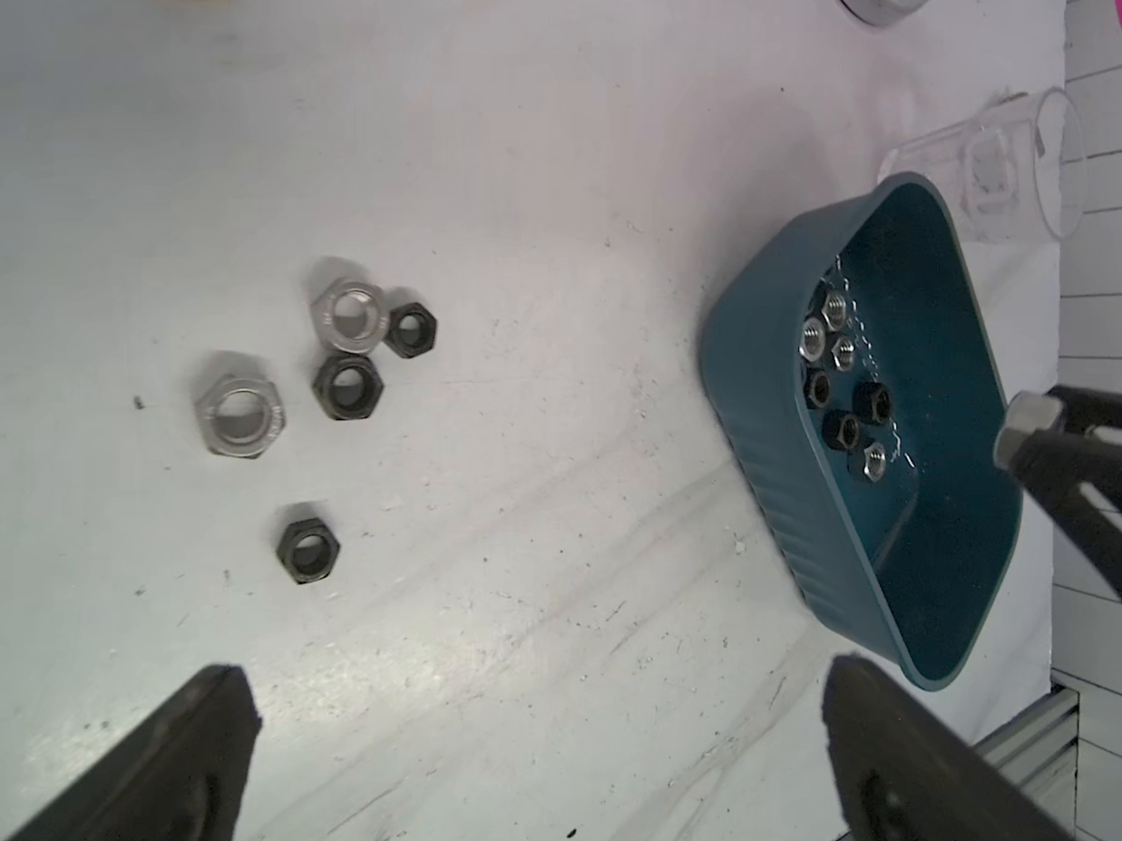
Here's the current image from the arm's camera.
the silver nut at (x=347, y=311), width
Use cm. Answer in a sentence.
To fit around the silver nut at (x=347, y=311), the fingers should spread 2.7 centimeters.
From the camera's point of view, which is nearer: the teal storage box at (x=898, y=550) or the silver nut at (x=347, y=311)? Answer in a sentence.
Of the teal storage box at (x=898, y=550) and the silver nut at (x=347, y=311), nearest the camera position is the silver nut.
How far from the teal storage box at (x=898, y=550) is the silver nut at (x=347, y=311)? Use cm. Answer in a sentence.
Measured point to point, the silver nut at (x=347, y=311) and the teal storage box at (x=898, y=550) are 38.1 centimeters apart.
